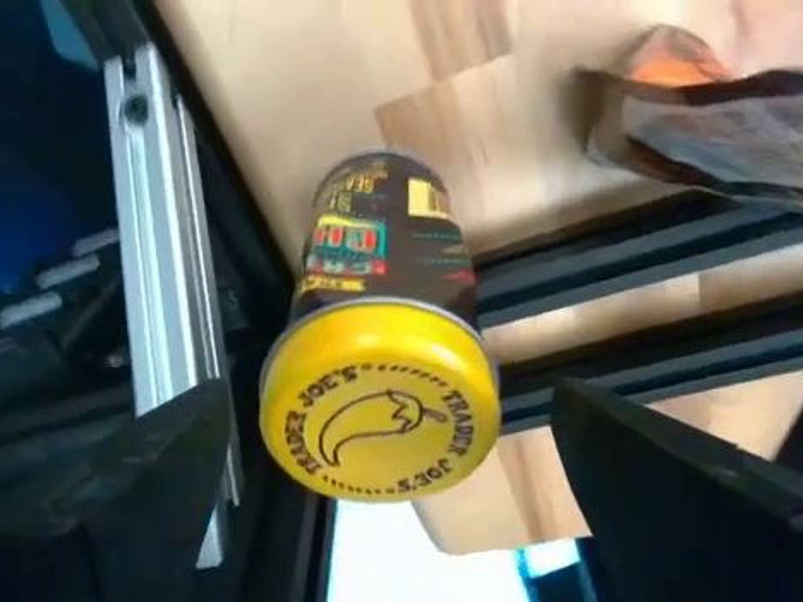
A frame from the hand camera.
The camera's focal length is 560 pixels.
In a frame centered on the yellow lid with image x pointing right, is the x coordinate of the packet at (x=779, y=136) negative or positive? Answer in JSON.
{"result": "positive"}
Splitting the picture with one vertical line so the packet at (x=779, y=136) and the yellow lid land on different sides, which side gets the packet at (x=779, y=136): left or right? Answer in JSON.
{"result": "right"}
